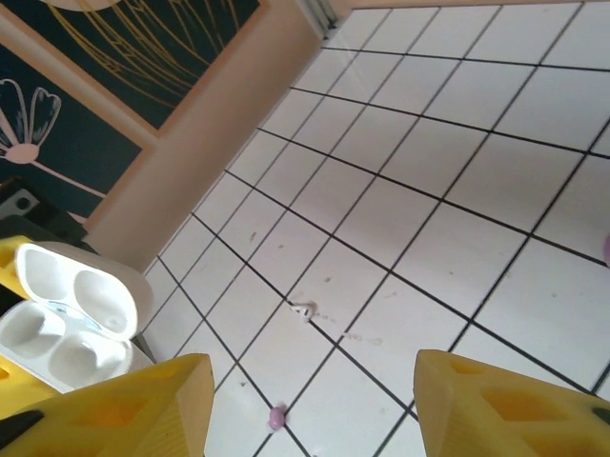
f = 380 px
To slide the lid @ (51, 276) toward the centre of the photo, which side of it should I push, right or left?
Answer:
Left
If the gripper's shell got scuffed by the lid, which side, right or left in the camera's view, would the scuff most likely be on?
Answer:
Left
